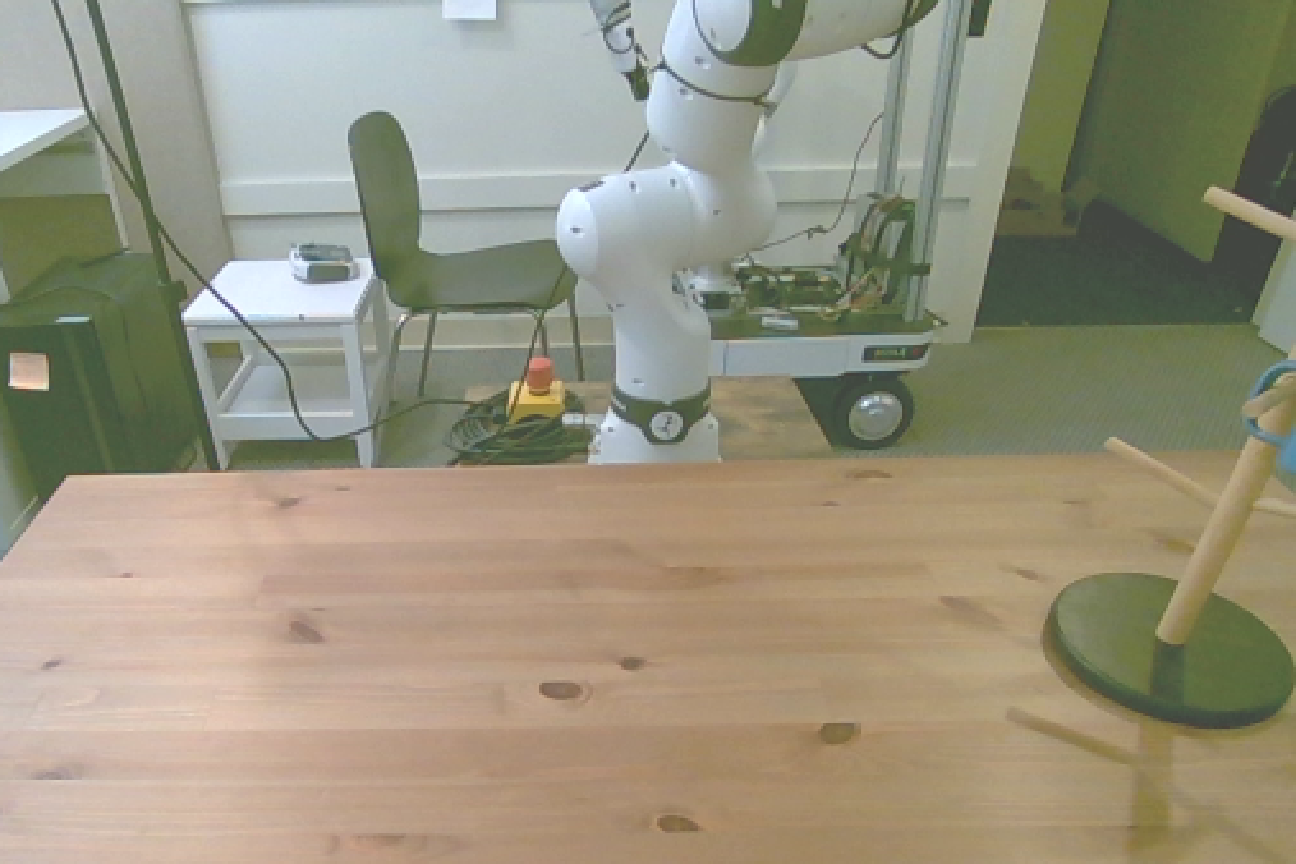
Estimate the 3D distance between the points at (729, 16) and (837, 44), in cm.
10.0
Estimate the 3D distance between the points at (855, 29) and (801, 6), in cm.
6.8
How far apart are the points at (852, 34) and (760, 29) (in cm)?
9.1
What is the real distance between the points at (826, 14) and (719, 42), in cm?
8.0
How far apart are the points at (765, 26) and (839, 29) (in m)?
0.070
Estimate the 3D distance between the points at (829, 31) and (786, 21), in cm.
4.9
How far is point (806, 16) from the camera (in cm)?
74.9
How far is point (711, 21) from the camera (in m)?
0.774
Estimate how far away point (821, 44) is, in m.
0.785
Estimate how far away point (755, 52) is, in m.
0.769
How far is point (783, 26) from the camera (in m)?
0.749
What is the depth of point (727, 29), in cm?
76.6
